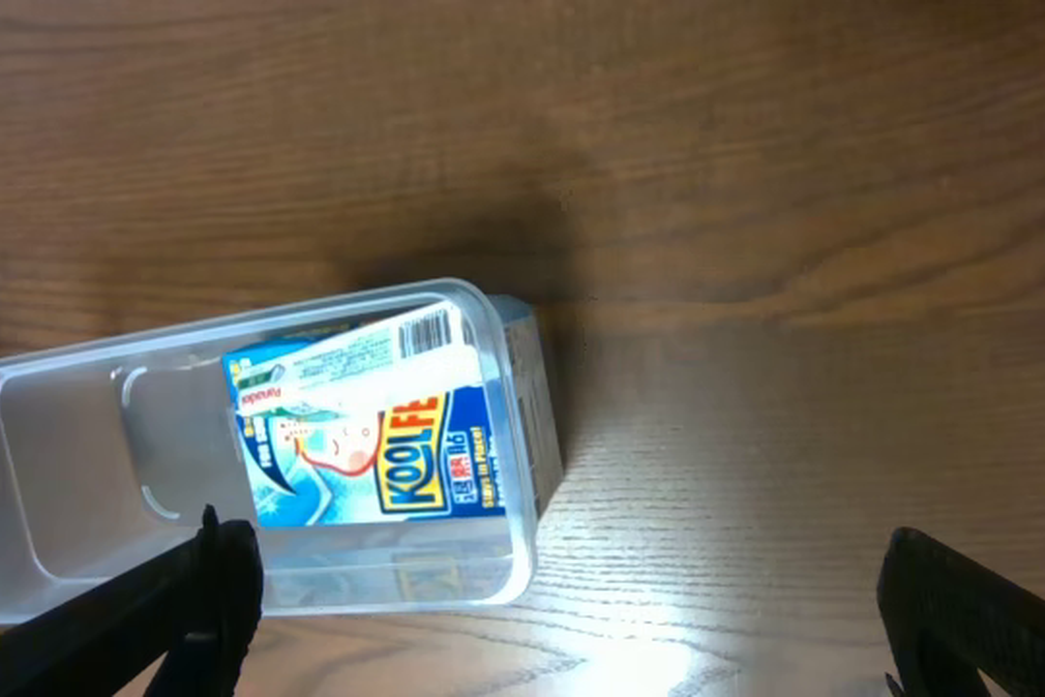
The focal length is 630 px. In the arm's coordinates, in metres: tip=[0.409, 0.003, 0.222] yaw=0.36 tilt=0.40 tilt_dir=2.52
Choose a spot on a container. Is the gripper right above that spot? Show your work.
Container: at (99, 446)
Where the gripper would land: (675, 370)
Error right in the picture ~ -0.379 m
Error up in the picture ~ -0.065 m
Picture right, in the arm's axes = (cos(yaw), sin(yaw)) = (cos(0.36), sin(0.36)) = (0.936, 0.352)
Picture up, in the arm's axes = (-sin(yaw), cos(yaw)) = (-0.352, 0.936)
Move = error right * picture right + error up * picture up = -0.379 * (0.936, 0.352) + (-0.065) * (-0.352, 0.936) = (-0.332, -0.194) m
Goal = tip + move = (0.409, 0.003) + (-0.332, -0.194) = (0.077, -0.191) m
Length of the move = sqrt((-0.332)**2 + (-0.194)**2) = 0.385 m
Lined up (within 0.02 m)? 0.385 >= 0.02, so no
